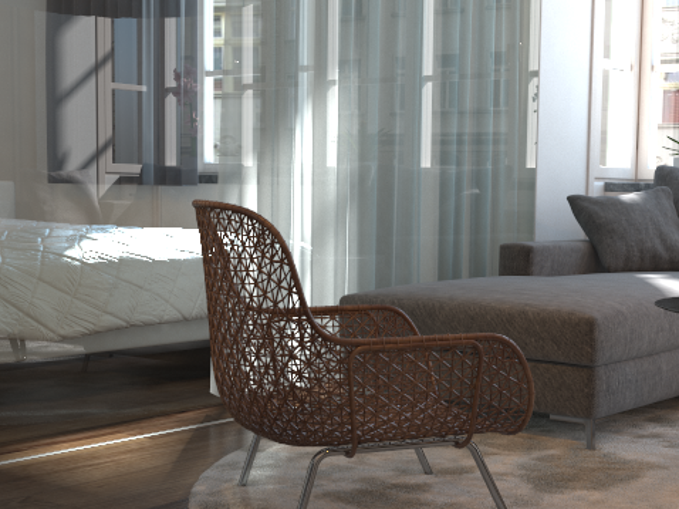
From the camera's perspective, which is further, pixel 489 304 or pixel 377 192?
pixel 377 192

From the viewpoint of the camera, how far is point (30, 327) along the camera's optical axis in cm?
348

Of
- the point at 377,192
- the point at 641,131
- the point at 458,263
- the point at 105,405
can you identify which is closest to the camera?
the point at 105,405

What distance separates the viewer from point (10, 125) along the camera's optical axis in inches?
134

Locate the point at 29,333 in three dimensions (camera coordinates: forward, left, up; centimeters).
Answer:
(347, 84, -22)

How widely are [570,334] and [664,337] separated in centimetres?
46

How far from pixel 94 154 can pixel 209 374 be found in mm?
806

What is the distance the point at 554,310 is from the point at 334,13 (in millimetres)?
1383

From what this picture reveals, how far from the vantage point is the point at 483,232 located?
516 cm

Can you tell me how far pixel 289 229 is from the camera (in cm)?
425

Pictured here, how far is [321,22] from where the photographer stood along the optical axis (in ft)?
14.2

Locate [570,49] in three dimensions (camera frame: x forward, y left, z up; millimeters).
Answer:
(5629, -1036, 919)

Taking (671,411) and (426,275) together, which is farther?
(426,275)

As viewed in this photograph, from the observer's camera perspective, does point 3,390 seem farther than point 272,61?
No

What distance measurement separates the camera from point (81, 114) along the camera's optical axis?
3.58 m

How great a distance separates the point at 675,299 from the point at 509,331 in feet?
1.90

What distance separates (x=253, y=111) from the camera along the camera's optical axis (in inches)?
162

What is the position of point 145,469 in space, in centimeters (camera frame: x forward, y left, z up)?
(335, 51, -57)

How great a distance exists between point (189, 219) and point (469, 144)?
60.7 inches

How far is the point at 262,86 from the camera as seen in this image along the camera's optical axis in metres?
4.13

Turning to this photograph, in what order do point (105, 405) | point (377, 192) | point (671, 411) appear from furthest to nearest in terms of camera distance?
point (377, 192), point (671, 411), point (105, 405)

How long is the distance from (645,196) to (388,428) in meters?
2.90

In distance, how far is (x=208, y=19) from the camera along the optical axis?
12.9 feet
